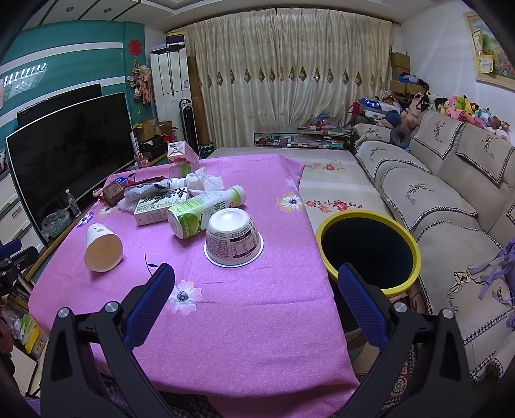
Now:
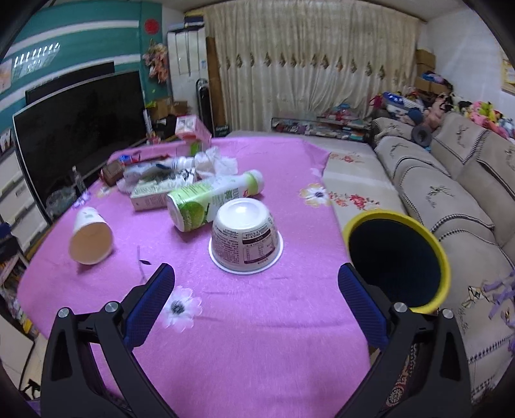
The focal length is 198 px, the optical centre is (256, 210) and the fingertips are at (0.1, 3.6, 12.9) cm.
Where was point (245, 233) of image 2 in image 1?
[231, 233]
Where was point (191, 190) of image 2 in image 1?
[187, 205]
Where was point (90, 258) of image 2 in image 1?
[103, 266]
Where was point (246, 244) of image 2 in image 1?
[233, 242]
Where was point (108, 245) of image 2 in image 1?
[119, 254]
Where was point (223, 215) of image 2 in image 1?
[213, 221]
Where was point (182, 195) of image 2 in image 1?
[180, 209]
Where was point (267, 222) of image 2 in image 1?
[248, 224]
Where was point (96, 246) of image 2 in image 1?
[107, 256]
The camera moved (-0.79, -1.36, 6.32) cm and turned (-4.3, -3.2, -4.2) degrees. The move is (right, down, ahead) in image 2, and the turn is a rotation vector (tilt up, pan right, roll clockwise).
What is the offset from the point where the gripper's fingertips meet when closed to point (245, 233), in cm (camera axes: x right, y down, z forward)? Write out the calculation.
Match in image 1: (231, 233)
Lens distortion: too large to triangulate
Depth by eye ≈ 19.8 cm
Right of the camera = (x - centre x) · depth / focal length = (245 - 256) · 19.8 / 198 = -1.1 cm
Down from the camera = (y - centre y) · depth / focal length = (233 - 210) · 19.8 / 198 = 2.3 cm
From the fingertips = (right, down, depth) - fingertips = (-1.1, 2.3, 19.8) - (0.1, 3.6, 12.9) = (-1.2, -1.3, 6.9) cm
If I closed now, would that point be between the fingertips? no
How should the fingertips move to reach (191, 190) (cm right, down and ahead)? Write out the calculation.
Match in image 1: (187, 205)
Lens distortion: small
Corrected for the turn = (187, 205) rotated by (4.3, 3.2, 4.2) degrees = (200, 186)
Shift in x = 200 - 191 = 9 px, too small to triangulate
Depth by eye ≈ 24.8 cm
Right of the camera ≈ -8.5 cm
Down from the camera ≈ -2.6 cm
From the fingertips = (right, down, depth) - fingertips = (-8.5, -2.6, 24.8) - (0.1, 3.6, 12.9) = (-8.6, -6.2, 11.9) cm
If I closed now, would that point be between the fingertips? no
